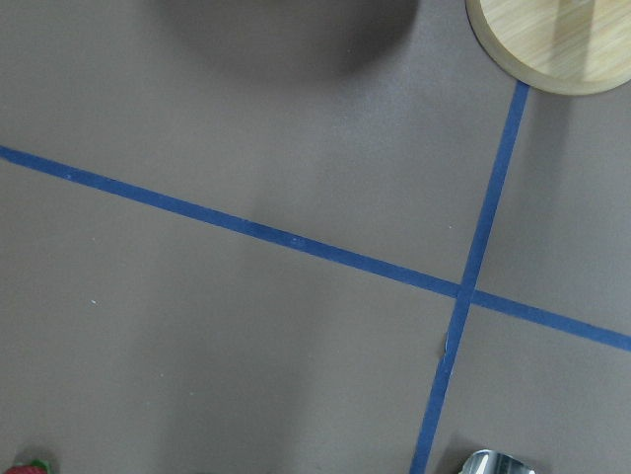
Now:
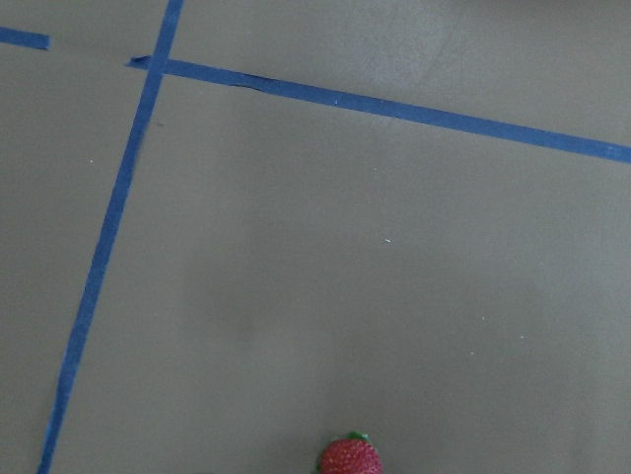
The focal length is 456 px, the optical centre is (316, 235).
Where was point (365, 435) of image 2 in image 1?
[49, 462]
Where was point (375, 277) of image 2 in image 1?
[78, 332]
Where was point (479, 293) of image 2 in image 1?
[162, 354]
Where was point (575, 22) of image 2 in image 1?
[286, 125]
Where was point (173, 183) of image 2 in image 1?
out of view
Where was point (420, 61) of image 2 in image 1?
[146, 148]
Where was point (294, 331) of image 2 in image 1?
[4, 371]
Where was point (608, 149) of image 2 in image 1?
[293, 241]
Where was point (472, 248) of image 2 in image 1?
[163, 315]
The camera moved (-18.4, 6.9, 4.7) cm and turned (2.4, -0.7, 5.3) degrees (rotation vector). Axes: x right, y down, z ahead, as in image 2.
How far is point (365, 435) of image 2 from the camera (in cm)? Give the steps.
Match in image 1: (49, 462)
Lens distortion: small
Corrected for the turn = (49, 462) rotated by (-2.4, 0.7, -5.3) degrees = (74, 509)
Disparity in x = 74 − 365 = -291 px
Pixels from centre = 74 − 316 = -242 px
Depth = (focal length × move right − pixels from centre × move ahead) / disparity = (456 × (-18.4) − (-242) × 4.7) / (-291) = (-8390.4 − (-1137.4)) / (-291) = -7253 / (-291) = 24.9 cm
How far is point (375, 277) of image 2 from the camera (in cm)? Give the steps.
Match in image 1: (78, 332)
Lens distortion: small
Corrected for the turn = (78, 332) rotated by (-2.4, 0.7, -5.3) degrees = (93, 373)
Disparity in x = 93 − 375 = -282 px
Pixels from centre = 93 − 316 = -223 px
Depth = (focal length × move right − pixels from centre × move ahead) / disparity = (456 × (-18.4) − (-223) × 4.7) / (-282) = (-8390.4 − (-1048.1)) / (-282) = -7342.3 / (-282) = 26.0 cm
